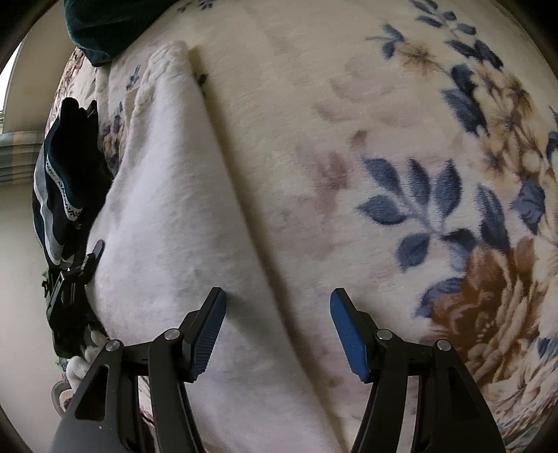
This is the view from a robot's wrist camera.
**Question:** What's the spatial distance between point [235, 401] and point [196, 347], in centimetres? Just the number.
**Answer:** 12.9

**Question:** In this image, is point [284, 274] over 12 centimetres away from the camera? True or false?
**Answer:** true

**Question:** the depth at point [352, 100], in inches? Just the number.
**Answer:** 4.7

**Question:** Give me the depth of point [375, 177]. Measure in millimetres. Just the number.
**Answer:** 123

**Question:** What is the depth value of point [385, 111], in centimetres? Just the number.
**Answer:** 11.1

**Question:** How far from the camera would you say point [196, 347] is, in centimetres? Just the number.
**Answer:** 7.4

